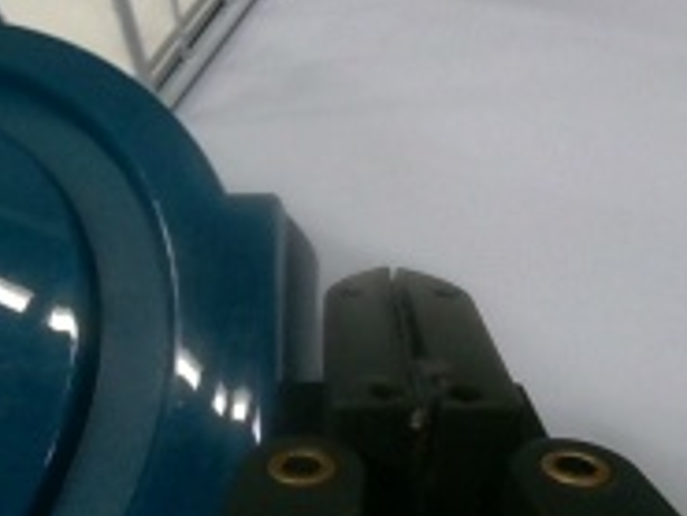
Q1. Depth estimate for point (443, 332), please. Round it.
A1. Around 9 centimeters

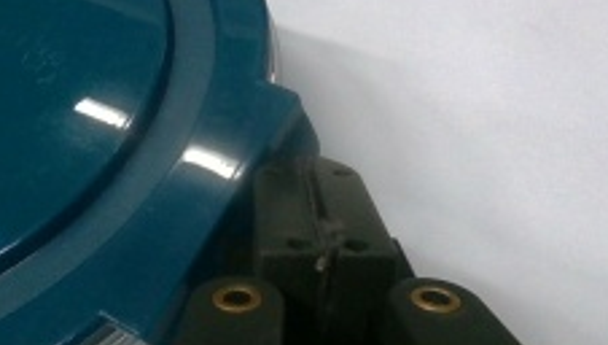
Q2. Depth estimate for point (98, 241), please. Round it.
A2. Around 9 centimeters

